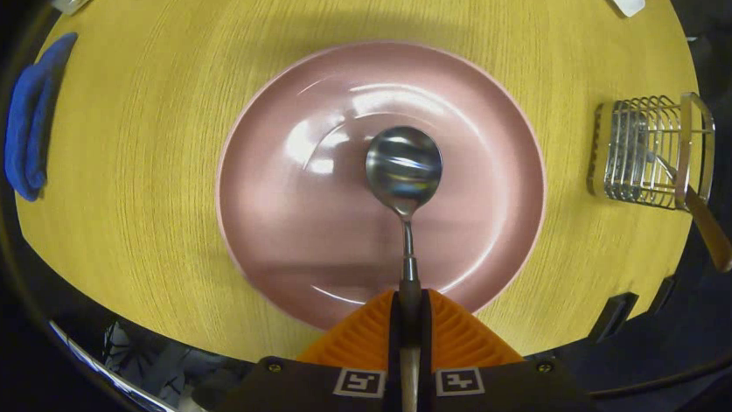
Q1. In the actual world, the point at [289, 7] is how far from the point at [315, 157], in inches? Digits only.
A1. 5.2

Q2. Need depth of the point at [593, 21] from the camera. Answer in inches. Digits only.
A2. 6.2

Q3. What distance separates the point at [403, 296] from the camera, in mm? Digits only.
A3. 133

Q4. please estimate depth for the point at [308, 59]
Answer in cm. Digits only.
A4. 13.0

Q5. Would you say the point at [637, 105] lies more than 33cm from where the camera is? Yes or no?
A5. No.

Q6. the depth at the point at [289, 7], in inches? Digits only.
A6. 5.9

